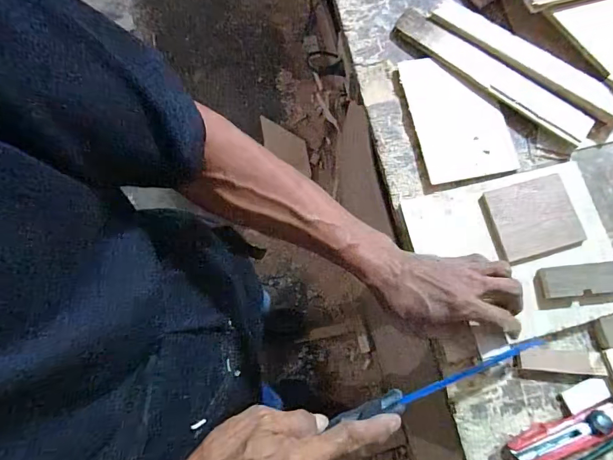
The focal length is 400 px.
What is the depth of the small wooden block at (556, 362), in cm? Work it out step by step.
Endpoints: (517, 361), (603, 363)
Physical span ≈ 8.8 cm
Span in the image = √((603 − 517)² + (363 − 361)²) = 86 px
Distance from the camera = focal length × physical span / span in the image = 400 × 8.8 / 86 = 40.9 cm
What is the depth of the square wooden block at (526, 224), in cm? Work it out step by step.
Endpoints: (490, 233), (573, 206)
Physical span ≈ 9.4 cm
Span in the image = √((573 − 490)² + (233 − 206)²) = 87 px
Distance from the camera = focal length × physical span / span in the image = 400 × 9.4 / 87 = 43.2 cm
